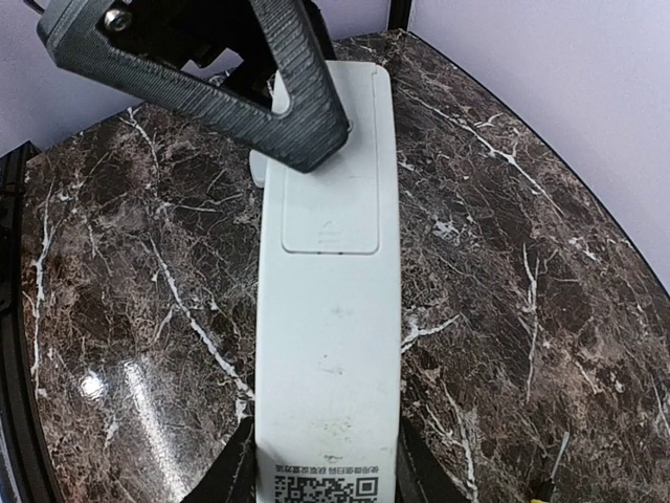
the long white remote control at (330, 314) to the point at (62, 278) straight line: 37.6 cm
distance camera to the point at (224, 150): 41.0 cm
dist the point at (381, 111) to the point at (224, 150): 35.3 cm
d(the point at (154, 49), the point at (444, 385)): 30.5 cm
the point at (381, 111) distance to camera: 9.6 cm
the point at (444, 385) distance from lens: 28.2 cm
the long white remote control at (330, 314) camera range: 8.4 cm
